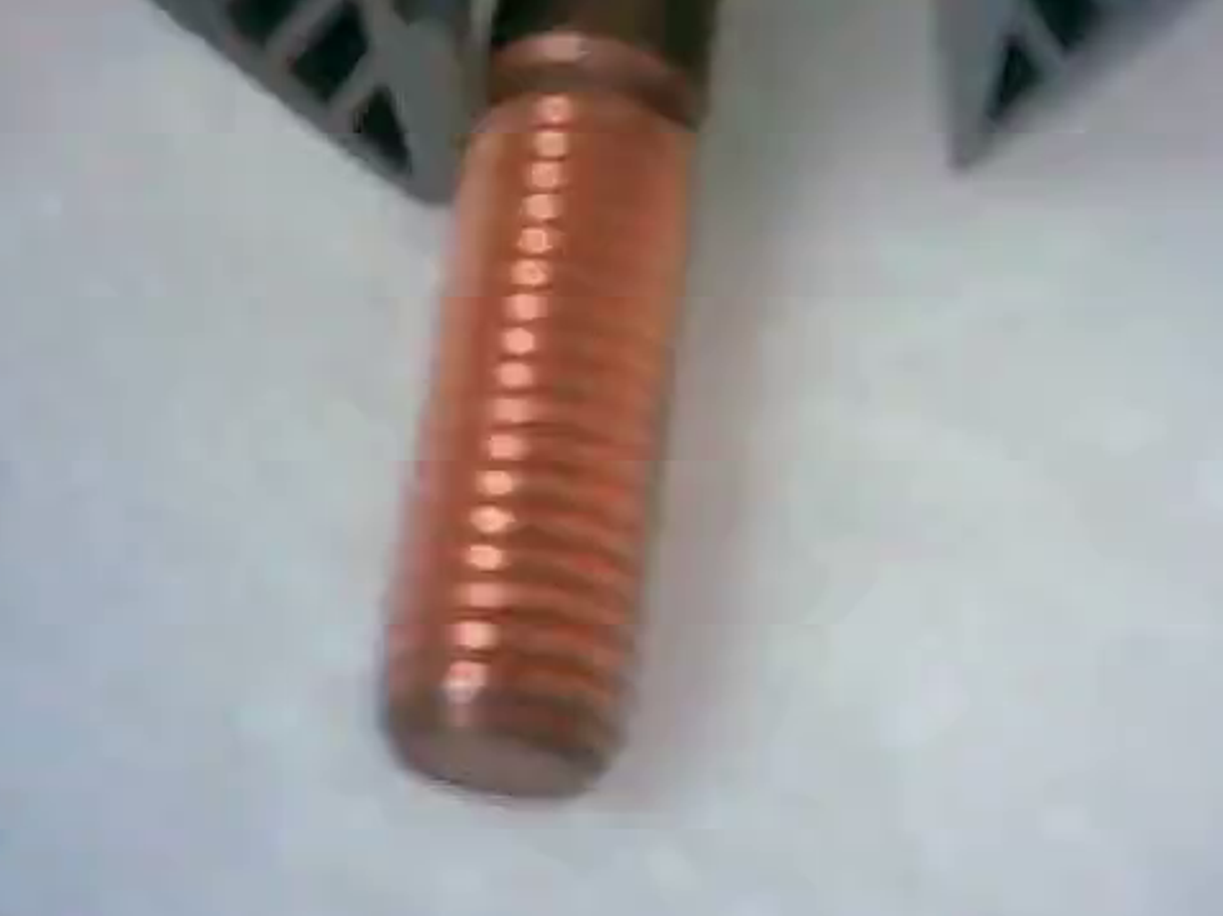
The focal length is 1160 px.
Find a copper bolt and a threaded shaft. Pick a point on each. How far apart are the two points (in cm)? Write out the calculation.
Copper bolt: at (515, 615), depth ≈ 9.4 cm
Threaded shaft: at (528, 533), depth ≈ 9.6 cm
Gap across the image ≈ 0.7 cm
Depth gap = 9.6 - 9.4 = 0.2 cm
Distance = sqrt(gap across the image^2 + depth gap^2) = sqrt(0.7^2 + 0.2^2) = 0.7 cm
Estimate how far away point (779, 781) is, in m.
0.156
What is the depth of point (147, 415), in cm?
12.1
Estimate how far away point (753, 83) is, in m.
0.112
